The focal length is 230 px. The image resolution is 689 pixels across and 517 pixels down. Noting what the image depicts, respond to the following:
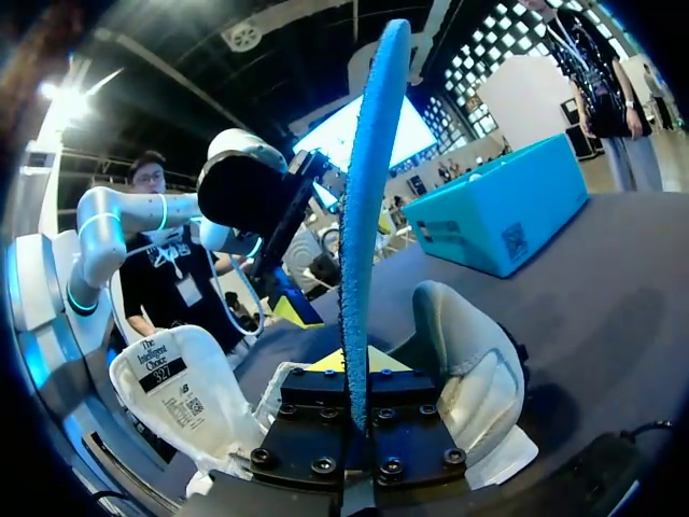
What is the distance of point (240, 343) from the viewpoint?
2.573 feet

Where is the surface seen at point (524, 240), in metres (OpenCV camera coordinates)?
(0.236, -0.034, 0.260)

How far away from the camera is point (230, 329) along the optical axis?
78.8 centimetres

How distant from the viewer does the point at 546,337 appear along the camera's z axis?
0.142 m

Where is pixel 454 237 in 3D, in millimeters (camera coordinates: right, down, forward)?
(164, -47, 365)

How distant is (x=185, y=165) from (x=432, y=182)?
662.5cm

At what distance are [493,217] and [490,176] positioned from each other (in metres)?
0.054

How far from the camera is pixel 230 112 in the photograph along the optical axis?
3.635 m

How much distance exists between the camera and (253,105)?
3808 millimetres

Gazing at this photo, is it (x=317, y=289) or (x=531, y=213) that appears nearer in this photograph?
(x=531, y=213)

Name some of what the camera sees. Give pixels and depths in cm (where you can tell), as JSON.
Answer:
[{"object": "shoe collar", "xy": [361, 372]}, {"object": "blue underside", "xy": [371, 183], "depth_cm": 5.1}]

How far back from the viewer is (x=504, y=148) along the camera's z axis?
464.9 centimetres

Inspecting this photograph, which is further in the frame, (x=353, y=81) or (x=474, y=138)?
(x=474, y=138)

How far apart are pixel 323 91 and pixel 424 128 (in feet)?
15.513

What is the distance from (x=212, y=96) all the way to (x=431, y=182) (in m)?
5.902

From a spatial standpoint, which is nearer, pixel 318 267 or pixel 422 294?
pixel 422 294

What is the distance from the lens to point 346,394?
0.072m

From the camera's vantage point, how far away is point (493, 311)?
8.95 inches
